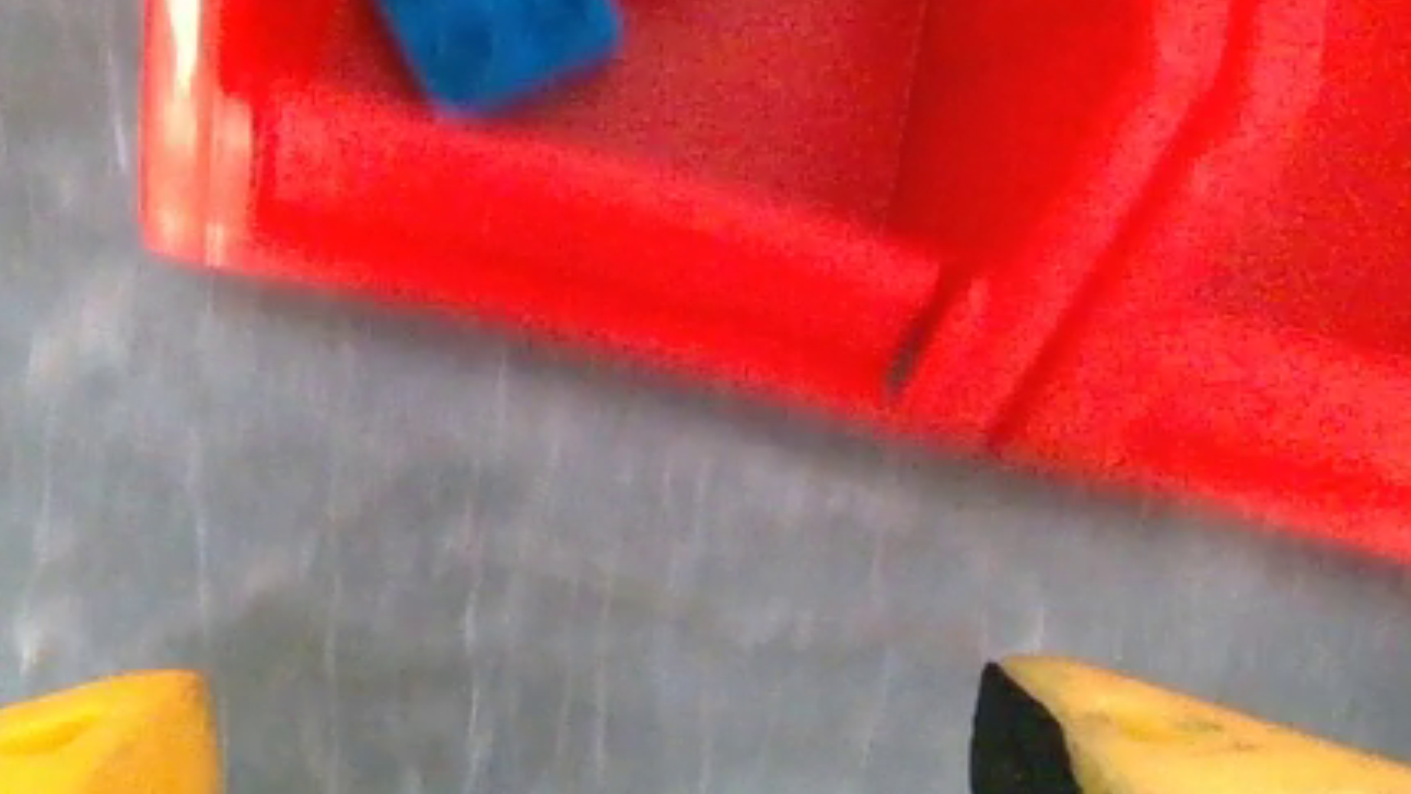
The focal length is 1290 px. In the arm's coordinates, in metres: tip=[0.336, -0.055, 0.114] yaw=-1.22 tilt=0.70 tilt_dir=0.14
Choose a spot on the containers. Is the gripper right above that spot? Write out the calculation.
Containers: pixel (520, 234)
Where the gripper would land: (471, 640)
Gap right in the image ≈ 0.003 m
Gap up in the image ≈ 0.053 m
Image right, in the arm's axes = (cos(yaw), sin(yaw)) = (cos(-1.22), sin(-1.22)) = (0.344, -0.939)
Image up, in the arm's axes = (-sin(yaw), cos(yaw)) = (0.939, 0.344)
Move = gap right * image right + gap up * image up = 0.003 * (0.344, -0.939) + 0.053 * (0.939, 0.344) = (0.051, 0.015) m
New position = tip + move = (0.336, -0.055) + (0.051, 0.015) = (0.387, -0.040) m
Distance to move = sqrt(0.051^2 + 0.015^2) = 0.053 m
Lined up (within 0.02 m)? 0.053 >= 0.02, so no
